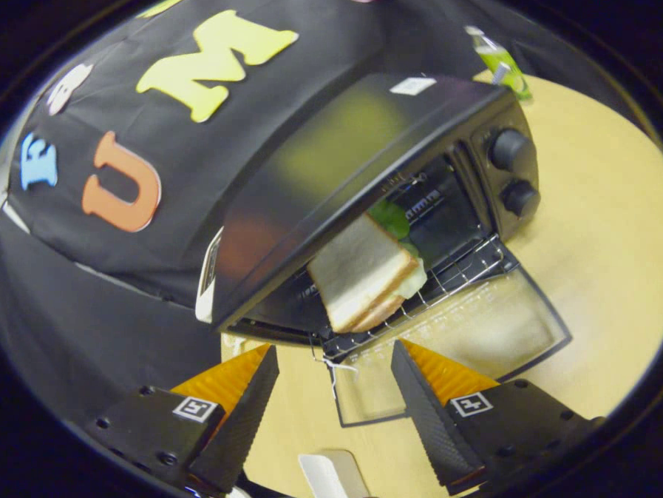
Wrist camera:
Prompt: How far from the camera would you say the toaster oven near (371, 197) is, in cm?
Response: It's about 14.3 cm away.

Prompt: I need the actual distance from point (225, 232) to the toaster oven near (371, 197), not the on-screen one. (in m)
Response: They're about 0.243 m apart.

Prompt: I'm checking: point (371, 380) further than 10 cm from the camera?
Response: Yes.

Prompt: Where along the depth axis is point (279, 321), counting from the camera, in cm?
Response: That's 26.8 cm.

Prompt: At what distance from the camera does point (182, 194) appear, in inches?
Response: Roughly 21.0 in.

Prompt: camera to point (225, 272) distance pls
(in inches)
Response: Estimated at 9.5 in.

